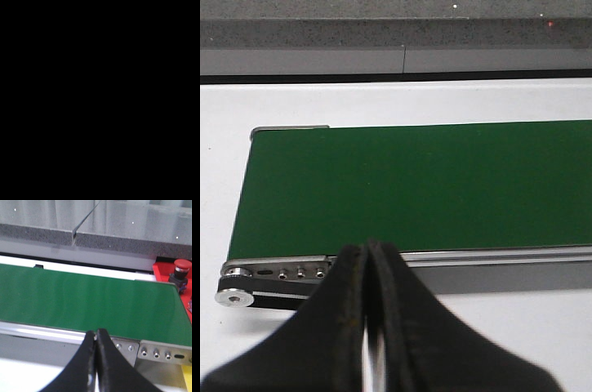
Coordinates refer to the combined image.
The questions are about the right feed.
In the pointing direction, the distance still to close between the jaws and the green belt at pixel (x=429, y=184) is 24 centimetres.
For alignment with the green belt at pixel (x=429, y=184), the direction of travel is right.
